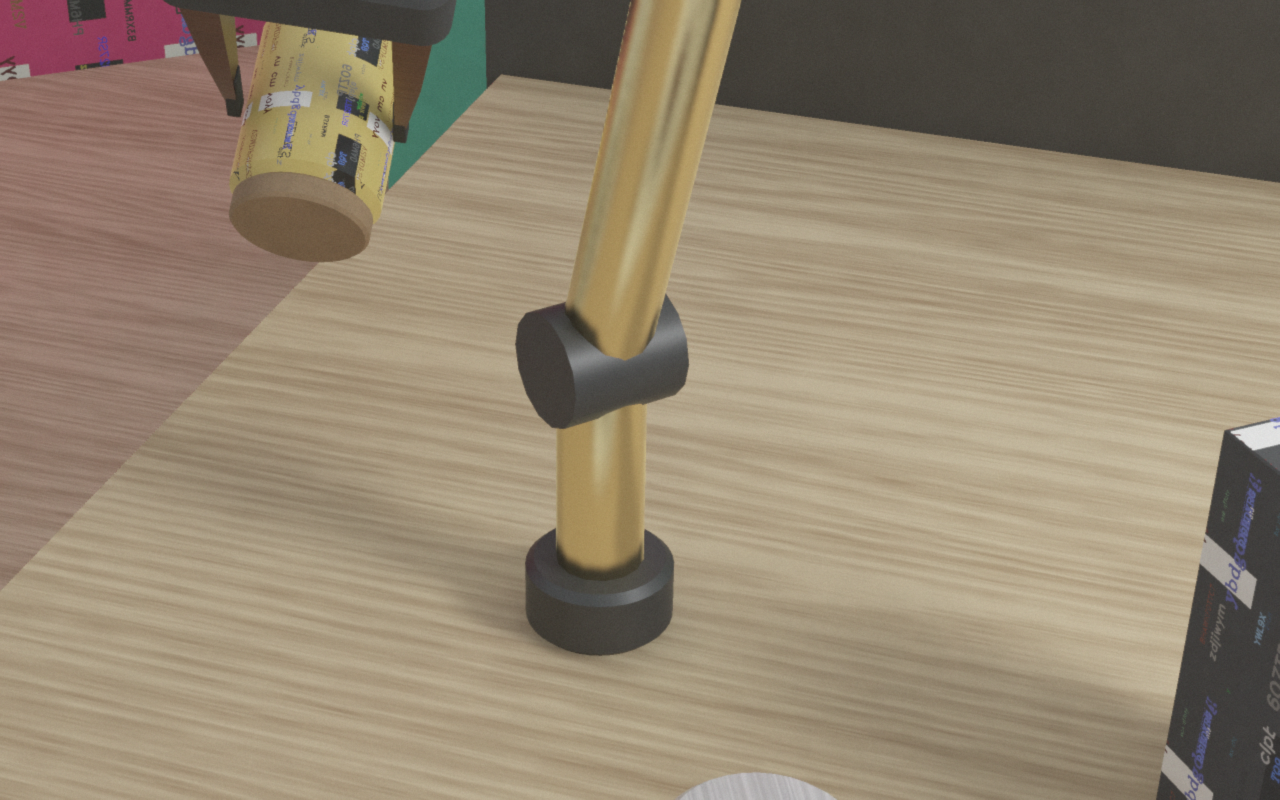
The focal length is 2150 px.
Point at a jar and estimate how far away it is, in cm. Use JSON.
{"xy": [314, 144], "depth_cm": 112.8}
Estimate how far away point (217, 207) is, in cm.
301.1
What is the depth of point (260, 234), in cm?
116.3
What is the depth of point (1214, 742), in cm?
86.5
